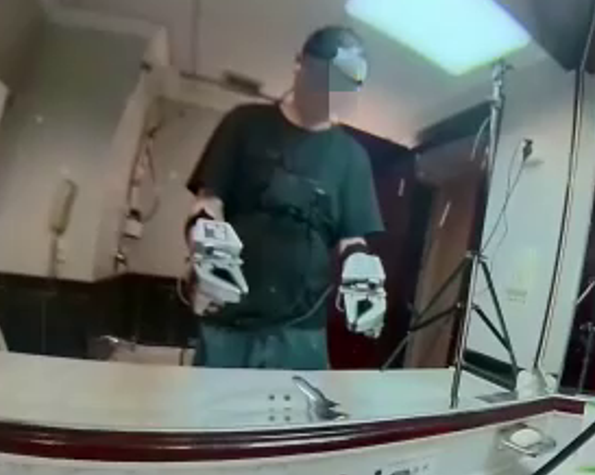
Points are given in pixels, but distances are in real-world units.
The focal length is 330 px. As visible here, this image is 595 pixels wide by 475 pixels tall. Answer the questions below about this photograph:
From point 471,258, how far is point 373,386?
1.498 feet

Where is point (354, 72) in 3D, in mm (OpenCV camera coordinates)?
(127, -441, 865)

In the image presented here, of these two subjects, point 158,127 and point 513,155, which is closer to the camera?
point 513,155

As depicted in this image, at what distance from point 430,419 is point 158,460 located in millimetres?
341

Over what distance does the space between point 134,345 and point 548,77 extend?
2544mm

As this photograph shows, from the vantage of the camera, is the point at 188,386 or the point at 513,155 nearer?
the point at 188,386

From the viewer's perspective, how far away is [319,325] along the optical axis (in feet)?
3.25

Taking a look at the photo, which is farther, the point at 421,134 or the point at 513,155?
the point at 421,134

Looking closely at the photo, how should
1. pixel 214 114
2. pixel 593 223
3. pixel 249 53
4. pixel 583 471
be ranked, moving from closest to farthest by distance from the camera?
pixel 583 471 < pixel 593 223 < pixel 249 53 < pixel 214 114

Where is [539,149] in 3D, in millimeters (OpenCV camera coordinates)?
(804, -356, 951)

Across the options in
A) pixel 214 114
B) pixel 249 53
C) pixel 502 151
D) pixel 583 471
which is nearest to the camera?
pixel 583 471

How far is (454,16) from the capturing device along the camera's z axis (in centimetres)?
73.3

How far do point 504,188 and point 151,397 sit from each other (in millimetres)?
1238

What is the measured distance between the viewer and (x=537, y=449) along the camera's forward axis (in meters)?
0.34

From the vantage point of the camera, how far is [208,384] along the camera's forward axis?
80.3 cm

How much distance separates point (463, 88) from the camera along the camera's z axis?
5.071ft

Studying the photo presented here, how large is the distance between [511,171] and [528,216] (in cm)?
19.9

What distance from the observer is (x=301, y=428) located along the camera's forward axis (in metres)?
0.34

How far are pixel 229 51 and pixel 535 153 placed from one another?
5.429ft

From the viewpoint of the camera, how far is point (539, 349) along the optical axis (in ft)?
2.55

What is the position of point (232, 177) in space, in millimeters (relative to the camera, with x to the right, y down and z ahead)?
(-170, -155, 909)

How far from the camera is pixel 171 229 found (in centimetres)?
214.6

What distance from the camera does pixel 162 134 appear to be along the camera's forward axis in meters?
2.11
